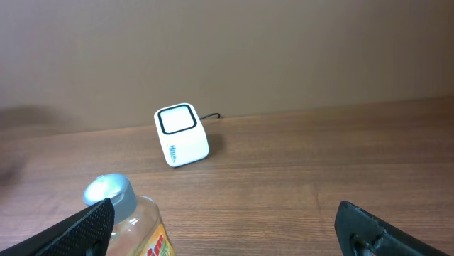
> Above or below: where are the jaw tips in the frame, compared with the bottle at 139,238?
above
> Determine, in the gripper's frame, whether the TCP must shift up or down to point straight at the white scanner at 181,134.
down
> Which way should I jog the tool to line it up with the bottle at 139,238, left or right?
left
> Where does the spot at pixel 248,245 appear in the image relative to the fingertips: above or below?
below
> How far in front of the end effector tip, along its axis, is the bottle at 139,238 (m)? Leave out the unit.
0.048
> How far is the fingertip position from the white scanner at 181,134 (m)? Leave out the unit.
0.367
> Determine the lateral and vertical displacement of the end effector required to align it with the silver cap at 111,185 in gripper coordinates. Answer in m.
left by 0.080 / down by 0.032
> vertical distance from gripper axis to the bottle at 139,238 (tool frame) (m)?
down by 0.074
